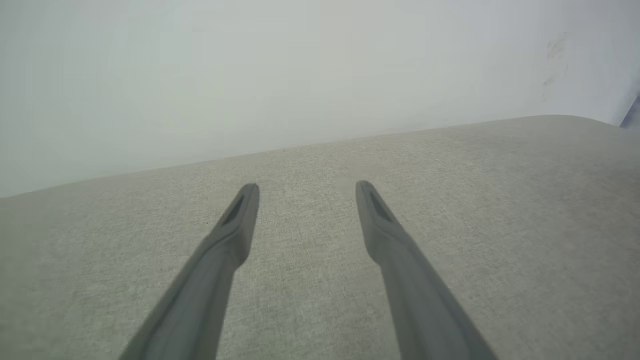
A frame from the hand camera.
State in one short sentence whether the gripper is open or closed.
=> The gripper is open, with a clear gap between its two fingers.
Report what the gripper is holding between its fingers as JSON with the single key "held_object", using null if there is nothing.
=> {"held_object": null}
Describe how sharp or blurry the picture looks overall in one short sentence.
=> The picture looks soft and slightly hazy, with the gripper's fingers somewhat blurred.
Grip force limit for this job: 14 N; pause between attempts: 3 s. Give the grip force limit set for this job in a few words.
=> 14 N
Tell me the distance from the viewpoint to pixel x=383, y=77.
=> Pixel x=383, y=77 has a depth from the camera of 51.5 centimeters.
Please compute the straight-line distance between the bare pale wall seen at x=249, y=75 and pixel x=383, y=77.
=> The real-world distance between the bare pale wall seen at x=249, y=75 and pixel x=383, y=77 is approximately 27.3 centimeters.
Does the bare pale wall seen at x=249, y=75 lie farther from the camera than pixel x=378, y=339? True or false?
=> true
